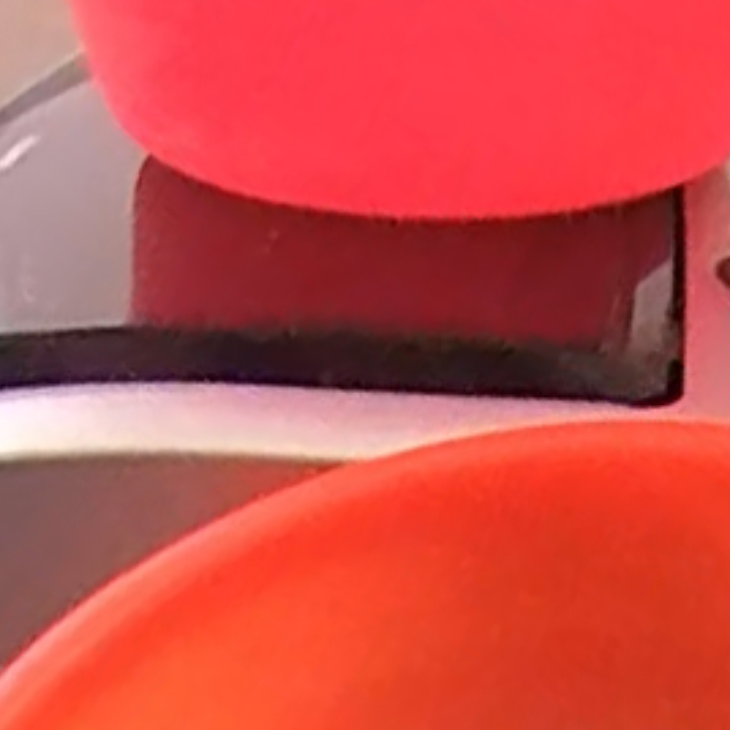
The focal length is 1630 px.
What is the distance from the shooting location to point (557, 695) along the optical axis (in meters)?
0.556

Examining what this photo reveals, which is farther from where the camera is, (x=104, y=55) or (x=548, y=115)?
(x=104, y=55)

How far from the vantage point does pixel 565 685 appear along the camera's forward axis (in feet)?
1.825

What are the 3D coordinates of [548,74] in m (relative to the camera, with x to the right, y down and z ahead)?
(0.067, -0.107, 0.595)

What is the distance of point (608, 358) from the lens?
573 millimetres

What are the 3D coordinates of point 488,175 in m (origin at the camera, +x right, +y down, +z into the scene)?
(0.049, -0.075, 0.647)

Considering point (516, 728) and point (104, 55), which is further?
point (104, 55)

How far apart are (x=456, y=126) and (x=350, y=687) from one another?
21.3 cm

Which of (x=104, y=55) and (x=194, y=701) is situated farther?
(x=104, y=55)

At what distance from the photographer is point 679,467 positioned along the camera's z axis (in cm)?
53.5

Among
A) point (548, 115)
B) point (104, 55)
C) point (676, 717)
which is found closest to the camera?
point (676, 717)

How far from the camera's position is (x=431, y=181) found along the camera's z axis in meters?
0.650

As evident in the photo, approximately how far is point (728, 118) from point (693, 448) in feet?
0.601

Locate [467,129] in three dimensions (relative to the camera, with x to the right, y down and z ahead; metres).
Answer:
(0.039, -0.090, 0.621)

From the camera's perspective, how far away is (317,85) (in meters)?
0.622

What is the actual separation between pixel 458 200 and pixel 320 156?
0.060 m

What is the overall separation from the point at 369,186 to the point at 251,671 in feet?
0.655

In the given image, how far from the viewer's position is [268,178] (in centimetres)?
66.9

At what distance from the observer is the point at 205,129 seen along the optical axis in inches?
26.62

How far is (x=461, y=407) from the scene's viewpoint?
0.564 metres

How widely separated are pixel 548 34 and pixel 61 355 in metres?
0.213

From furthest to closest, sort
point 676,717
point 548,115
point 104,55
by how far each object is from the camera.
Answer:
1. point 104,55
2. point 548,115
3. point 676,717

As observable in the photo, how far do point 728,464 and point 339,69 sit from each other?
21.0 centimetres
